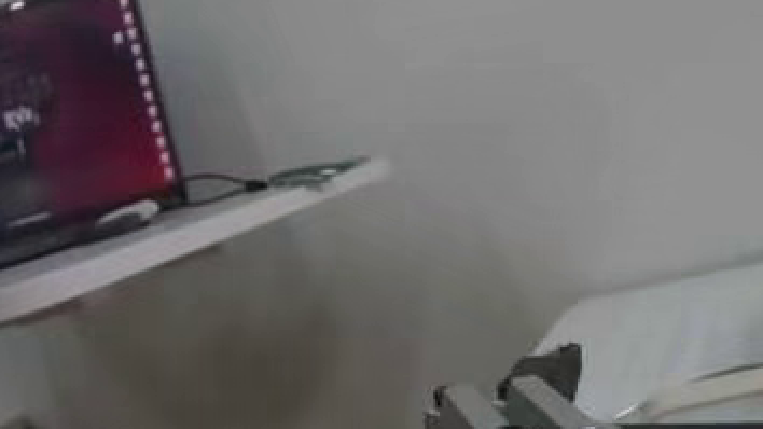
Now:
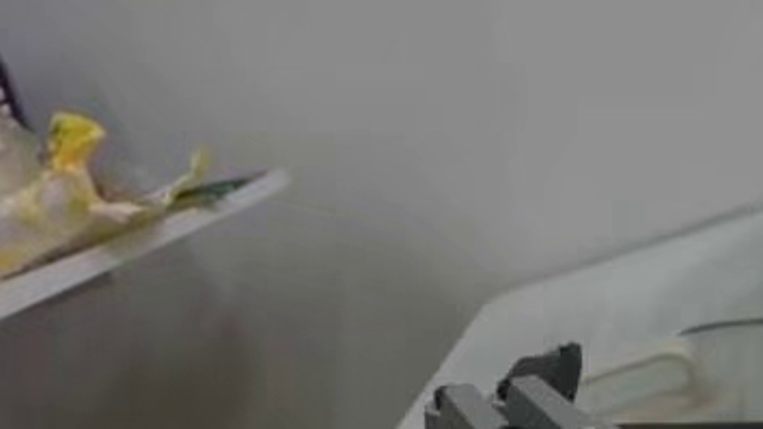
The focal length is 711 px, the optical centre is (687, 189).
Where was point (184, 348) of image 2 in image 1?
[276, 322]
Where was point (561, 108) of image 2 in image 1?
[660, 119]
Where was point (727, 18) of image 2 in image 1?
out of view
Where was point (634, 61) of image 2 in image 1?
[739, 76]
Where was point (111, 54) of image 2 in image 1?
[239, 36]
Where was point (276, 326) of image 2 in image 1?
[363, 310]
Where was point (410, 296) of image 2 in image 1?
[493, 294]
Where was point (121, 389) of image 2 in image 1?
[217, 355]
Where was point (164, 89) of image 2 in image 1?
[283, 72]
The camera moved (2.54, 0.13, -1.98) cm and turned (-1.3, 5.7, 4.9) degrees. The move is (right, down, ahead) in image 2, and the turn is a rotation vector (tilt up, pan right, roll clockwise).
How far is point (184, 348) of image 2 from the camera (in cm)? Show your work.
Same point in image 1: (276, 322)
Lens distortion: too large to triangulate
Depth by eye ≈ 86.2 cm
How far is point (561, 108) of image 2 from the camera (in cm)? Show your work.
Same point in image 1: (660, 119)
Lens distortion: small
With the camera's turn undone = (660, 119) rotated by (1.3, -5.7, -4.9) degrees = (582, 108)
Shift in x = 582 - 561 = 21 px
Pixels from centre = 582 - 687 = -105 px
Depth = (focal length × move right - pixels from centre × move ahead) / shift = (711 × 2.54 - (-105) × (-1.98)) / 21 = (1805.94 - 207.9) / 21 = 1598.04 / 21 = 76.1 cm
